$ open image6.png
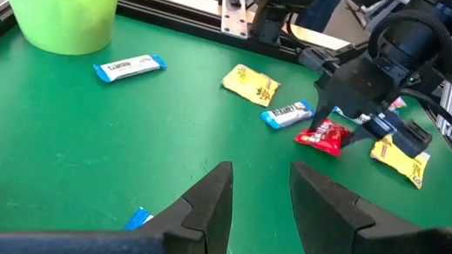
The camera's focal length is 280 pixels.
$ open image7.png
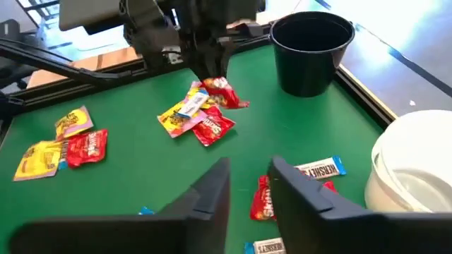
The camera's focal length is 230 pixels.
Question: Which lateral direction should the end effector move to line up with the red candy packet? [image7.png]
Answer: left

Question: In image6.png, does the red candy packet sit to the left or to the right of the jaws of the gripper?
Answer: right

